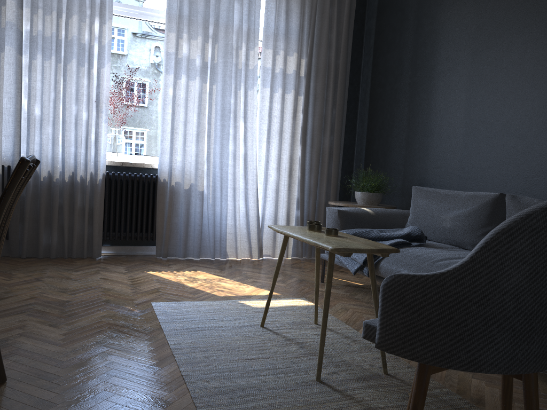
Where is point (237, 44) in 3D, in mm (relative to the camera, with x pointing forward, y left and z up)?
(4273, 325, 1521)

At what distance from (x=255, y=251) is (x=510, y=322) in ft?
11.2

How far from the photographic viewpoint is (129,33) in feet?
14.2

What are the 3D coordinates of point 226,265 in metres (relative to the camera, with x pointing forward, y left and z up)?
(4.11, 0.41, -0.46)

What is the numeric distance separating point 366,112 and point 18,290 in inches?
139

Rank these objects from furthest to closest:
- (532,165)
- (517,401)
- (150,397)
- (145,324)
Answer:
(532,165)
(145,324)
(517,401)
(150,397)

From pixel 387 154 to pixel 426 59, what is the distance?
92 cm

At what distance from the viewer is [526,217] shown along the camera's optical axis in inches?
43.5

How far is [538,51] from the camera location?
9.87 ft

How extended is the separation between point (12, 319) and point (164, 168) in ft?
6.78

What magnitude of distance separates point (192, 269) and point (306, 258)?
4.43 feet

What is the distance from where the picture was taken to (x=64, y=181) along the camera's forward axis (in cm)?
387

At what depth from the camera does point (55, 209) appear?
386 centimetres

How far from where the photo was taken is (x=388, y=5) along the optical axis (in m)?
4.58

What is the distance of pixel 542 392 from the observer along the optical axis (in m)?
1.93

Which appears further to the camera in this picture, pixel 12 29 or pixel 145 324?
pixel 12 29

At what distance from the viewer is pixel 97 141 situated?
3.93m

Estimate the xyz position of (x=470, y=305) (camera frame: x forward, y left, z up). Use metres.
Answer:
(1.15, -0.48, -0.22)

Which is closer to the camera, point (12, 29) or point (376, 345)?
point (376, 345)

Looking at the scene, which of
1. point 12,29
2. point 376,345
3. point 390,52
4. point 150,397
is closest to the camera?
point 376,345

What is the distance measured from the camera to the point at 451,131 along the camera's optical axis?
3712 millimetres

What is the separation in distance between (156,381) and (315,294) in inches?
41.1

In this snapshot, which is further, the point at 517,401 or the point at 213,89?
the point at 213,89
